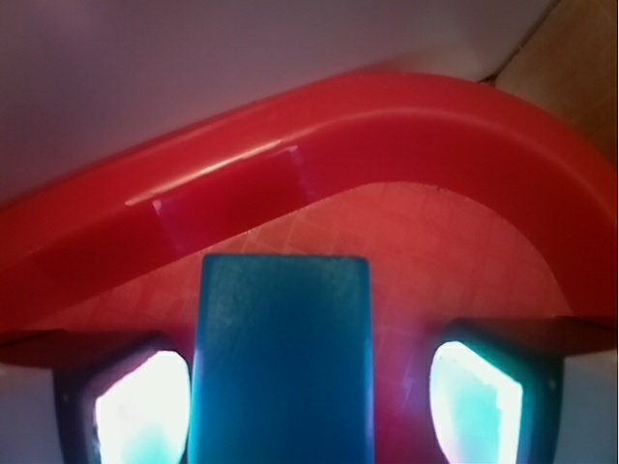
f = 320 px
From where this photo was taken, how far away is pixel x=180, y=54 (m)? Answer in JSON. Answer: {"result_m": 0.046}
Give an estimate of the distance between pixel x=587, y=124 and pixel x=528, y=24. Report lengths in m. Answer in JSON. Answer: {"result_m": 0.027}
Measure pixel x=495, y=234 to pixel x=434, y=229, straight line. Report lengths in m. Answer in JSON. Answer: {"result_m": 0.014}
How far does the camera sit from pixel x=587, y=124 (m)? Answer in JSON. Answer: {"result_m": 0.066}
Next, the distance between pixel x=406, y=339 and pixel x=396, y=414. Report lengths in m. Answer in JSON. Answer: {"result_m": 0.015}
